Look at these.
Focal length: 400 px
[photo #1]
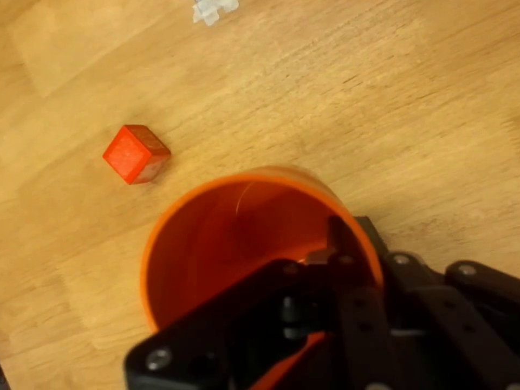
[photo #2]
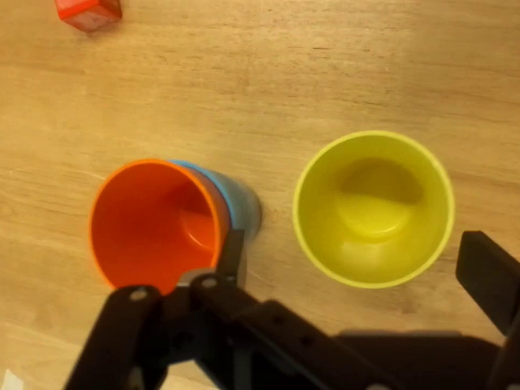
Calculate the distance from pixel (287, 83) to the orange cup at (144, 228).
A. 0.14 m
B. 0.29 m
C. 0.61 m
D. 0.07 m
A

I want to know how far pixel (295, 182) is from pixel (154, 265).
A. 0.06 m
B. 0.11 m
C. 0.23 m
B

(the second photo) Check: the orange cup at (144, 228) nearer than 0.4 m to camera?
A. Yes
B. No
A

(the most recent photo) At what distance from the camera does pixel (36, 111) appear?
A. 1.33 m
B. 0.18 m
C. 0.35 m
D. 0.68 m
C

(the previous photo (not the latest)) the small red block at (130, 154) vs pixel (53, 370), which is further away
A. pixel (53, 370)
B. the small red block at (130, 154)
A

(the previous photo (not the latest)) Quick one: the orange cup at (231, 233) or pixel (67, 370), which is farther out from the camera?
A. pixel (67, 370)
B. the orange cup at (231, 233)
A

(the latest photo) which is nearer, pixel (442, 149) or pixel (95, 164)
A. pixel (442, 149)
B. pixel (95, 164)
A

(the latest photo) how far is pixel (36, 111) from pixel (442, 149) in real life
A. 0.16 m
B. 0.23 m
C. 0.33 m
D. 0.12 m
C

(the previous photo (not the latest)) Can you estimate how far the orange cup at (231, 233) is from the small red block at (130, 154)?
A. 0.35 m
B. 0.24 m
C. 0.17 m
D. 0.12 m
C

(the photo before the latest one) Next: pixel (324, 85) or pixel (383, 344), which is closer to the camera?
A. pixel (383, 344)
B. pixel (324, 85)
A

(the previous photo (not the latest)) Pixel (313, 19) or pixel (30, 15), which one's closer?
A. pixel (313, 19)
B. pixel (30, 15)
A

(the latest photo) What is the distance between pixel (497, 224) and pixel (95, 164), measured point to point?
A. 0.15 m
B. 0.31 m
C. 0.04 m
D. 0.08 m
B

